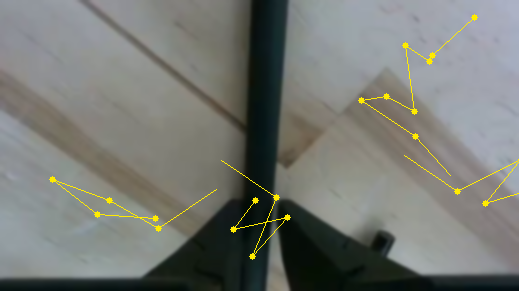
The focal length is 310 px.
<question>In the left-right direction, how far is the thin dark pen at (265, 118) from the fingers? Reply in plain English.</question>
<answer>0.3 centimeters to the left to line up with the thin dark pen at (265, 118).</answer>
